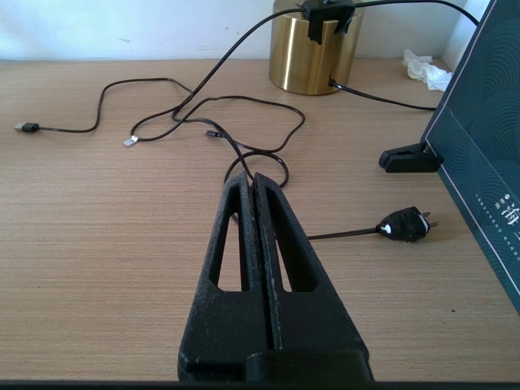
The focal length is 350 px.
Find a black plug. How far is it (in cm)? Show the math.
Pixel: (404, 226)
Edges: (401, 210), (412, 241)
Size in pixels = sqrt((412 - 401)**2 + (241 - 210)**2) = 33 px
True size ~ 3.2 cm
Depth = focal length * true size / size in pixels = 350 * 3.2 / 33 = 33.9 cm
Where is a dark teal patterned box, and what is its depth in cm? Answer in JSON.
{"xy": [495, 131], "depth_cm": 31.8}
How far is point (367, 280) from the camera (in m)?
0.310
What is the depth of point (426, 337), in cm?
27.5
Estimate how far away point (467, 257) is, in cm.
32.8
